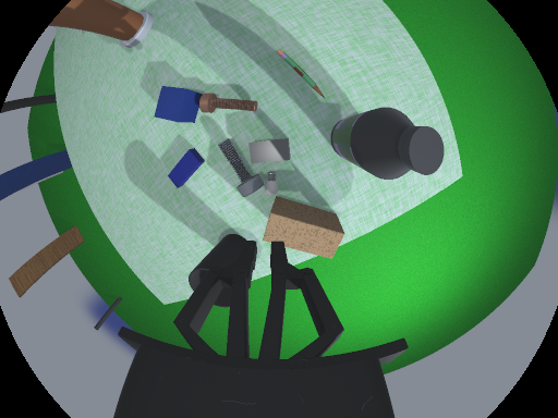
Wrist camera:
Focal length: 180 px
I'd like to know the distance between the spot at (385, 241) and the block seen at (269, 150). Tell me briefly.
=> 1092 mm or so.
Which is the more distant of the bolt seen at (240, 169) and the bottle seen at (384, 144)? Tell me briefly.
=> The bolt sits farther back.
For this image, determine the depth of the box seen at (304, 228). Tell me briefly.
=> Somewhere near 231 mm.
Quick one: depth of the block seen at (269, 150)? Tell me briefly.
=> Depth: 232 mm.
Tell me how far it is between the spot at (130, 292) and the bolt seen at (240, 169). Tell me briefly.
=> That's roughly 2679 mm.
Which has the larger distance to the camera, the spot at (385, 241) or the bulb seen at (271, 184)? Tell me briefly.
=> The spot at (385, 241).
is the camera less than 400 mm away from the cup seen at (218, 258)
(Y/N)
=> Y
